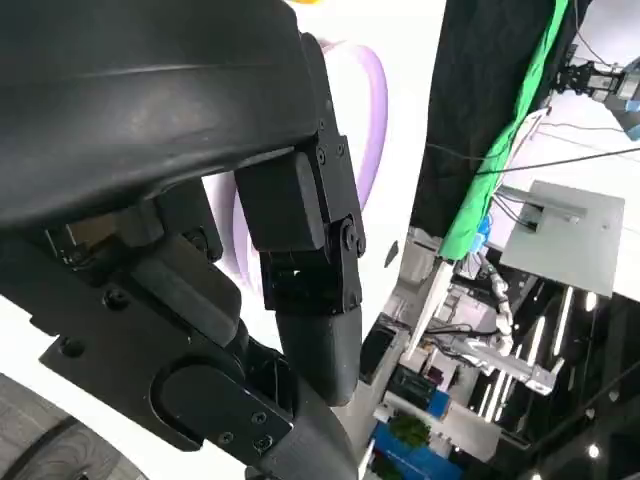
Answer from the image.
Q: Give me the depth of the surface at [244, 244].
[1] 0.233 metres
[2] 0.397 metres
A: 1
